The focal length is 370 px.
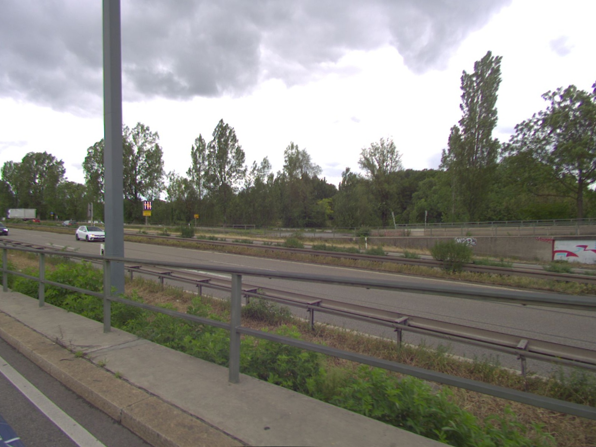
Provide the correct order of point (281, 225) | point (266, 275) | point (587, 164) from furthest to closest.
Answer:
point (281, 225) → point (587, 164) → point (266, 275)

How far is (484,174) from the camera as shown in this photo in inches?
1694

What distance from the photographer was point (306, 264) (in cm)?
2237

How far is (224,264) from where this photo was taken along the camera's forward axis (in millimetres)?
21826

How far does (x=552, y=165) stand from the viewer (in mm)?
33551

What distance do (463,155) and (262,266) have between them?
33.3 meters

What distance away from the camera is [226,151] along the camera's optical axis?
65509 millimetres

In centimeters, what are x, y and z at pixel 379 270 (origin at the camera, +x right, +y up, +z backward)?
(424, -239, -1974)

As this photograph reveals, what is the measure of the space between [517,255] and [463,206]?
51.2 ft

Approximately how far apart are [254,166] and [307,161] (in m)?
14.4

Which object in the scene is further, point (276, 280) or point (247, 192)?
point (247, 192)

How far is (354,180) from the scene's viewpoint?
171ft

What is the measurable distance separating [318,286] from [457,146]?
35879mm

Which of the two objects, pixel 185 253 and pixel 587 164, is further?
pixel 587 164

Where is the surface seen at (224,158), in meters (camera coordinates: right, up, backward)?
(-12.80, 10.93, -63.27)

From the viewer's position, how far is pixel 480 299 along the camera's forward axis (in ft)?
45.0

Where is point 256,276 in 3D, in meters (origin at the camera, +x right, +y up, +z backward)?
(-1.94, -2.41, -17.29)

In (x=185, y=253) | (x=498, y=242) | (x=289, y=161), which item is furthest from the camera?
(x=289, y=161)

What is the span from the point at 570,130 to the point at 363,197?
3070 centimetres

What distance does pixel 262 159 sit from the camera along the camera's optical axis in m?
65.8

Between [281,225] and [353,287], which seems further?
[281,225]

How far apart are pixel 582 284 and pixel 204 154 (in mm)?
65394

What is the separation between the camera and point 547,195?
36.6 meters
